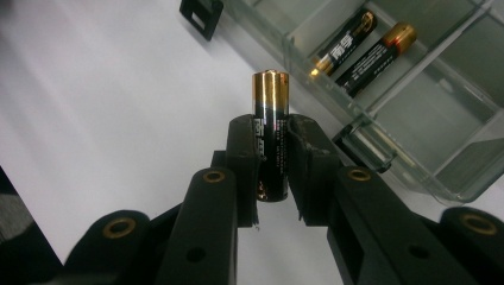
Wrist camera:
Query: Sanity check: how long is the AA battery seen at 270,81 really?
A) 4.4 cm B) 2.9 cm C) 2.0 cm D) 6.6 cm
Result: A) 4.4 cm
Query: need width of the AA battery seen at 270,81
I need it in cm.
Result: 1.0 cm
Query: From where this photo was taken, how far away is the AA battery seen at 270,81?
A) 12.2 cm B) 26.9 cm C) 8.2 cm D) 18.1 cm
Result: C) 8.2 cm
